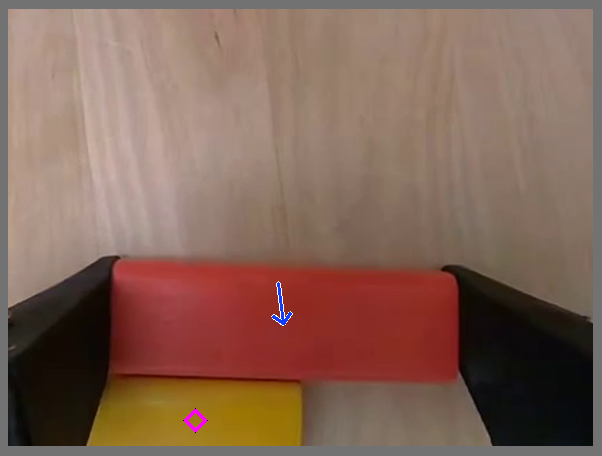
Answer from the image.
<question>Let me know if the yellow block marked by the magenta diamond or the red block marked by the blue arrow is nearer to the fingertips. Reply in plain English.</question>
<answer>the red block</answer>
